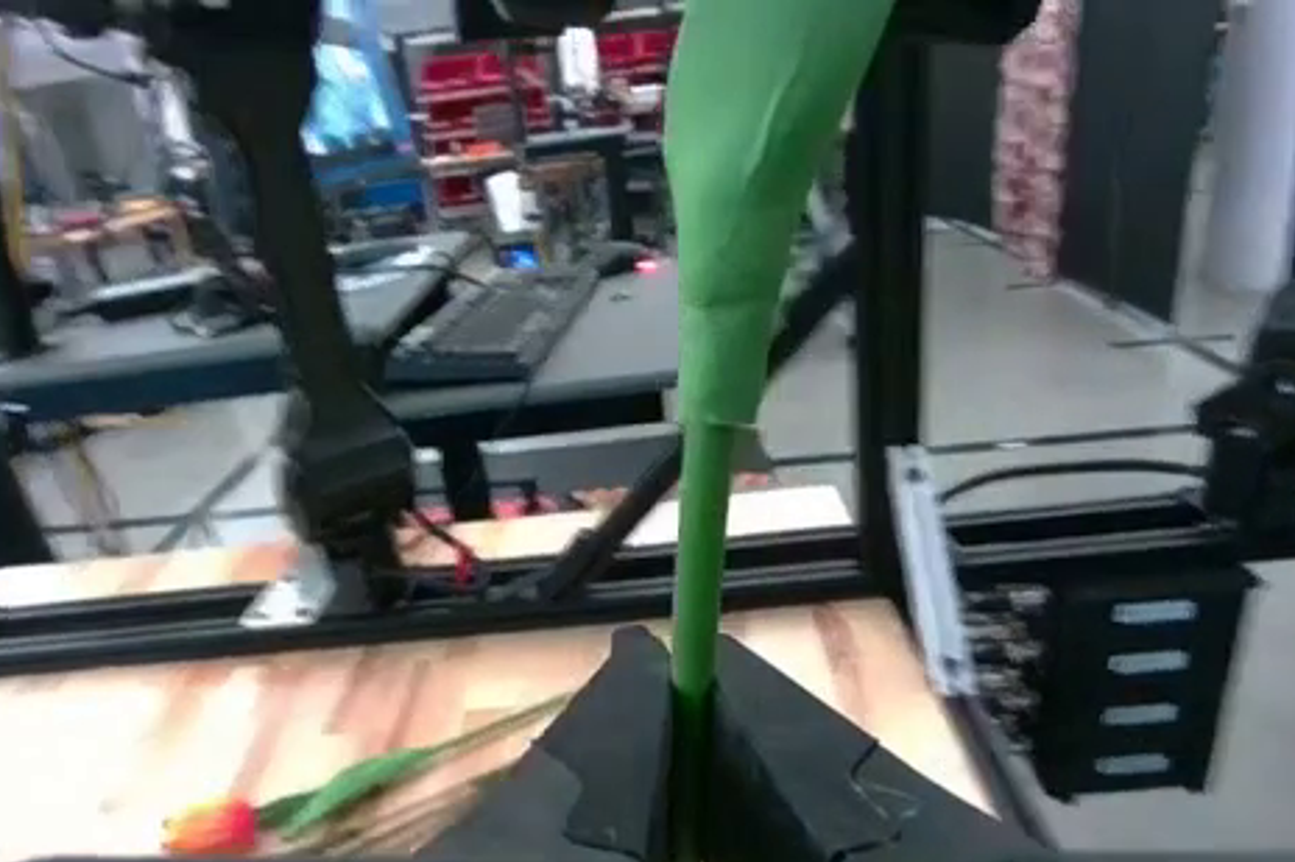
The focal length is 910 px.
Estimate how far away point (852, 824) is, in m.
0.06
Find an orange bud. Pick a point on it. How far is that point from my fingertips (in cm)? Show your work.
Where the fingertips would meet: at (681, 669), depth ≈ 11.0 cm
Orange bud: at (213, 827), depth ≈ 44.8 cm
Ahead = object depth − fingertip depth = 44.8 − 11.0 = 33.8 cm
Right of the fingertips ≈ -20.1 cm
Down from the fingertips ≈ 13.9 cm
Distance = √(ahead² + right² + down²) = √(33.8² + (-20.1)² + 13.9²) = 41.7 cm
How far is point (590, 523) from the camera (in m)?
0.75
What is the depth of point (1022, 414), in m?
3.27
